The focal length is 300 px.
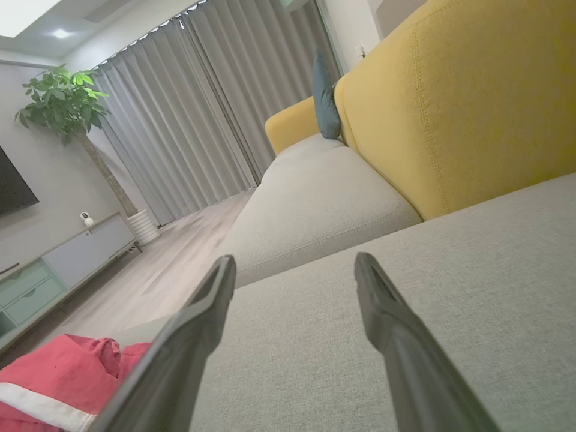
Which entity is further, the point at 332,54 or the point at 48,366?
the point at 332,54

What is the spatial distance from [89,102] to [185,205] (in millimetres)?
1571

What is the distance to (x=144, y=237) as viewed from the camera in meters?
3.39

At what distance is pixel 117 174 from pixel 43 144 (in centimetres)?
90.9

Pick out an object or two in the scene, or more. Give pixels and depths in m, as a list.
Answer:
- TV stand (26, 282): 1.983 m
- potted plant (69, 113): 3.052 m
- garment (51, 384): 0.318 m

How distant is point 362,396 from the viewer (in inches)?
8.75

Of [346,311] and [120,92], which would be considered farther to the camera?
[120,92]

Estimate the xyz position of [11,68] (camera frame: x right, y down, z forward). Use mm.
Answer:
(-2784, -1495, 2989)

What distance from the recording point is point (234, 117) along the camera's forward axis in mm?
3727

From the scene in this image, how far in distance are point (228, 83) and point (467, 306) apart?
3.84 m

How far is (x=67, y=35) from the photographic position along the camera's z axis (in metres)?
3.34

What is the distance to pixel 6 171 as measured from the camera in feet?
7.96

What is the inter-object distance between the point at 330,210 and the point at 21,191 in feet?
9.68

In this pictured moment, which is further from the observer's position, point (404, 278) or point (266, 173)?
point (266, 173)

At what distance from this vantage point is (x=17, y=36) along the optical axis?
115.76 inches

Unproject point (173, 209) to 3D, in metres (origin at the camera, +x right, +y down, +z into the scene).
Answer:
(-1.594, -0.084, 4.154)

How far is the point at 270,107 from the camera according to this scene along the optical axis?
3.67 m

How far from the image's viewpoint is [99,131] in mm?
3859
